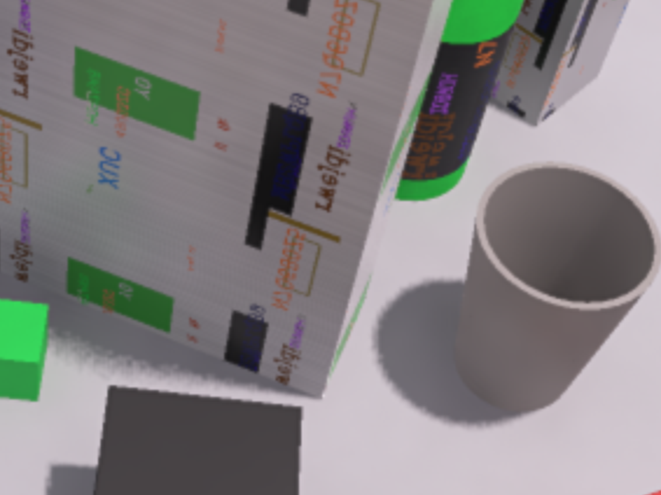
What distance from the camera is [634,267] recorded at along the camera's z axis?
0.63 meters

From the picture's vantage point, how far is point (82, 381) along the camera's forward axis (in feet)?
2.10

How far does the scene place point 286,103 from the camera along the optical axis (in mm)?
532

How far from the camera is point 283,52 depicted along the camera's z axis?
51.5cm

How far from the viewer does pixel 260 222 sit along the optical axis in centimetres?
58.3

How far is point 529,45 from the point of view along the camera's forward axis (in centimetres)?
74.7

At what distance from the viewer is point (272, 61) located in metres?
0.52
